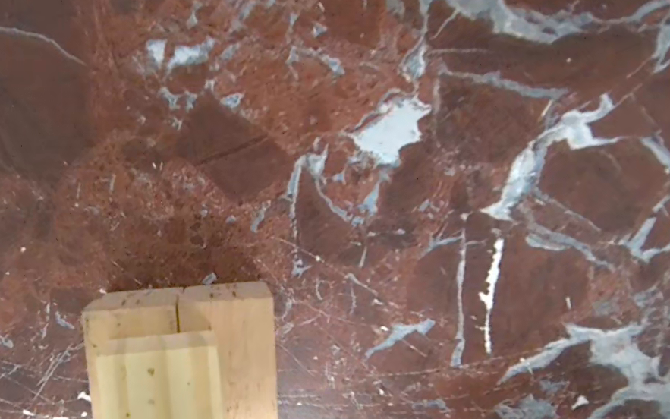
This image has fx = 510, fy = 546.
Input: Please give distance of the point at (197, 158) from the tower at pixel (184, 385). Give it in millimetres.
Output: 67
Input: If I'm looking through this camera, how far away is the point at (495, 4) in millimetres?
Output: 171
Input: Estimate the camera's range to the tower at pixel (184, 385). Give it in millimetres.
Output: 110
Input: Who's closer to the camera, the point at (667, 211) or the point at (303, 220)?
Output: point at (303, 220)
